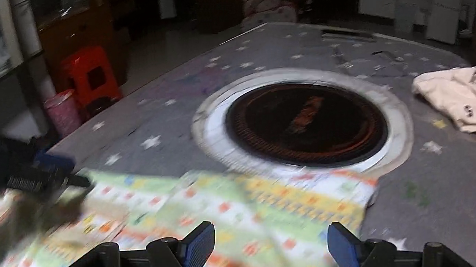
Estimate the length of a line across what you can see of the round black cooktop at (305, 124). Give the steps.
True size ≈ 22.8 cm
Edge pixels: (226, 118), (387, 132)
Apparent size = sqrt((387 - 226)^2 + (132 - 118)^2) = 162 px
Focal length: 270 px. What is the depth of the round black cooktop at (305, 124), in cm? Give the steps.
Distance from the camera = focal length * true size / apparent size = 270 * 22.8 / 162 = 38.0 cm
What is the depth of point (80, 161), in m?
0.316
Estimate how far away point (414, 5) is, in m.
3.371
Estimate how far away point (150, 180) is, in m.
0.275
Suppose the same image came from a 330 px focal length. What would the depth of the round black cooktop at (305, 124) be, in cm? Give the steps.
Distance from the camera = focal length * true size / apparent size = 330 * 22.8 / 162 = 46.4 cm
